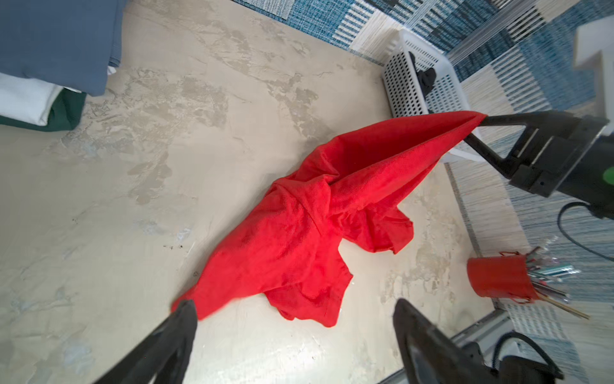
How far to the side of the end effector does the cloth at (x=278, y=256) lie (cm)? 2.0 to the left
remaining TCP advance to the cloth at (x=278, y=256) (cm)? Leave out the unit. 15.9
